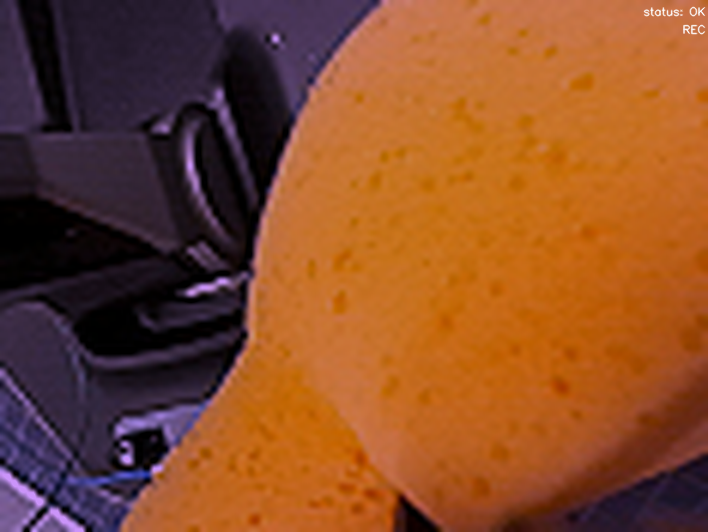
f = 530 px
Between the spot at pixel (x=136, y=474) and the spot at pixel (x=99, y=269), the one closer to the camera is the spot at pixel (x=99, y=269).
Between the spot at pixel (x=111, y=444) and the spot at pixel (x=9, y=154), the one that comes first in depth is the spot at pixel (x=9, y=154).
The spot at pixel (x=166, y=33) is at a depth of 0.45 m.
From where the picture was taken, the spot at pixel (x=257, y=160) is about 0.38 m away.
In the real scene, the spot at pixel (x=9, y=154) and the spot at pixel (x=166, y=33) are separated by 0.25 m, point to point.
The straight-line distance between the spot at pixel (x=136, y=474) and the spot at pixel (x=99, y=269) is 0.25 m.
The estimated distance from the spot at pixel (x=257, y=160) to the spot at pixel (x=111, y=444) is 0.30 m.
